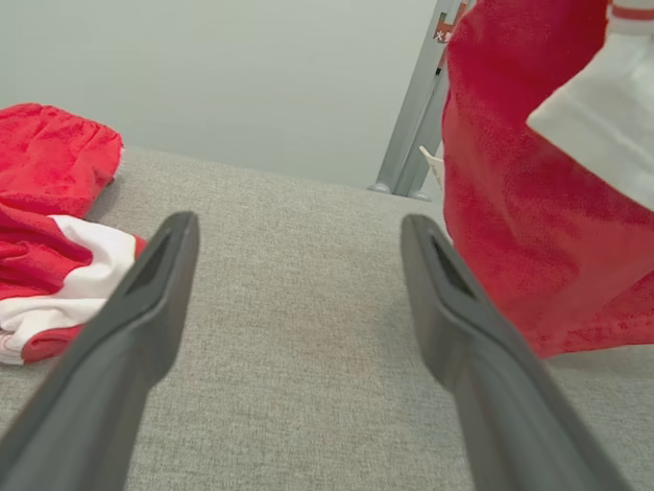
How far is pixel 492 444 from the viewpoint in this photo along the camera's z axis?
0.068 m

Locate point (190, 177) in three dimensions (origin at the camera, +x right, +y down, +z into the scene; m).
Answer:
(-0.111, -0.055, 0.401)

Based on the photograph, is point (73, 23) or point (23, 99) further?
point (23, 99)

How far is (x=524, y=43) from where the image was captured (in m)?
0.188

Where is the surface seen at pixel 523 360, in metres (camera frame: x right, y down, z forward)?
(0.027, 0.016, 0.075)

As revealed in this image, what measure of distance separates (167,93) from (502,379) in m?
0.700

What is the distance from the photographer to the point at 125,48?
646 mm

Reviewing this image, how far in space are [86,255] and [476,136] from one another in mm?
186

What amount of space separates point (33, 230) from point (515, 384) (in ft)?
0.771

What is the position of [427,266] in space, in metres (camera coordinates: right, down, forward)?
(0.017, 0.004, 0.090)

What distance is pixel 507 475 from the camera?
0.064m

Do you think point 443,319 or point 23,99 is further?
point 23,99

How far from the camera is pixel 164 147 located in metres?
0.728

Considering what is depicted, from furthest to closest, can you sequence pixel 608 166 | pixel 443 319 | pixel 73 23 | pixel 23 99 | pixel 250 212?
pixel 23 99, pixel 73 23, pixel 250 212, pixel 608 166, pixel 443 319

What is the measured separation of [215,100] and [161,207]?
39.6cm

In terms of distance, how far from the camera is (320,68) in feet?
2.251

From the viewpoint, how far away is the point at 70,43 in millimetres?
636

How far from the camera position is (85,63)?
2.138 feet

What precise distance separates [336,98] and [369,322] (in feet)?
1.579

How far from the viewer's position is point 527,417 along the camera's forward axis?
68mm

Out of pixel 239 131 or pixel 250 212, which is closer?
pixel 250 212

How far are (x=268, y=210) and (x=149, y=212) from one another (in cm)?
8.8

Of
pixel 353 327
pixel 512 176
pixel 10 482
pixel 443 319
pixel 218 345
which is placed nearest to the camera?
pixel 10 482
